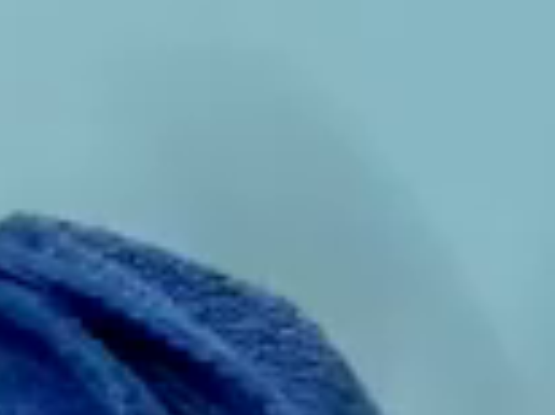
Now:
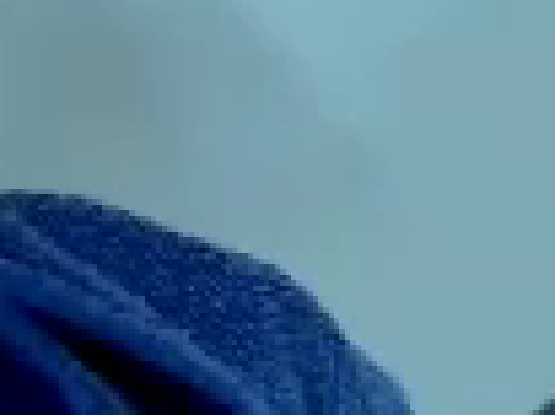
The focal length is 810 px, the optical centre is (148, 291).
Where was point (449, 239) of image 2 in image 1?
out of view
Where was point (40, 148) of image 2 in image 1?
hidden
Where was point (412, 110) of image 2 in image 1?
[491, 383]
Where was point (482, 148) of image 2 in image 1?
out of view
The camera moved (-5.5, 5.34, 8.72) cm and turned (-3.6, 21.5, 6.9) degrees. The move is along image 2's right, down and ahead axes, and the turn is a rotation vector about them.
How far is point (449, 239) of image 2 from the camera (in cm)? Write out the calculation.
In image 1: out of view, so can't triangulate
Depth by eye ≈ 18.7 cm
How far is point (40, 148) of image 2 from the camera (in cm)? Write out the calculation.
In image 1: hidden, so can't triangulate
Depth by eye ≈ 18.5 cm
